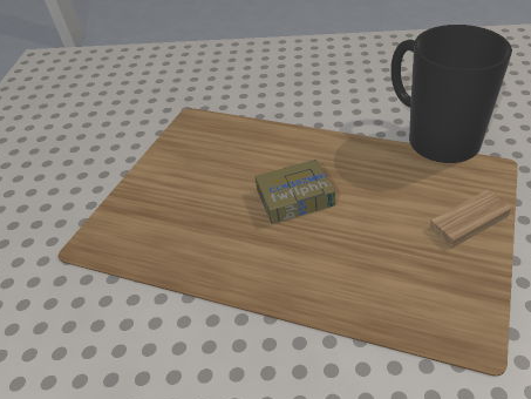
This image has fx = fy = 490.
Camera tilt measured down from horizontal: 44°
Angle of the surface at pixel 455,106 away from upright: 3°
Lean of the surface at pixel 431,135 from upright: 3°
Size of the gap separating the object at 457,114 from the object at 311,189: 98 millimeters
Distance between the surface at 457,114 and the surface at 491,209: 86 millimeters
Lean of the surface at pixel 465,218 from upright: 90°
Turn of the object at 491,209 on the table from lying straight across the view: 28°
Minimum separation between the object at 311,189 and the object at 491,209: 82 millimeters
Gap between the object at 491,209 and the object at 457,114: 50 millimeters
